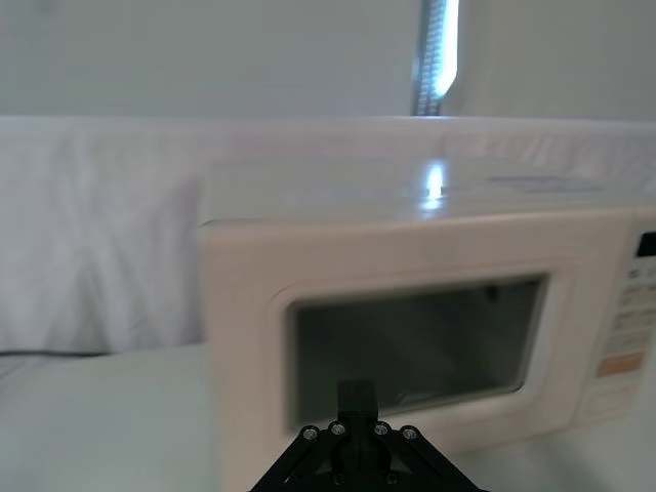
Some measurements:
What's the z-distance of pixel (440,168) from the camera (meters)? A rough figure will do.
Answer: 0.50 meters.
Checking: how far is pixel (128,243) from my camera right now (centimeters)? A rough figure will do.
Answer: 57 centimeters.
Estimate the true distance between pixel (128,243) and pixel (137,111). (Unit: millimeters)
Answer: 267 millimeters.
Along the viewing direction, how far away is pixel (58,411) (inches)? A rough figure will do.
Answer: 17 inches.
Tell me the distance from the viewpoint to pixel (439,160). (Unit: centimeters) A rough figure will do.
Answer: 59 centimeters.
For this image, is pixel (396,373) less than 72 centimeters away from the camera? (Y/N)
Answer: Y.
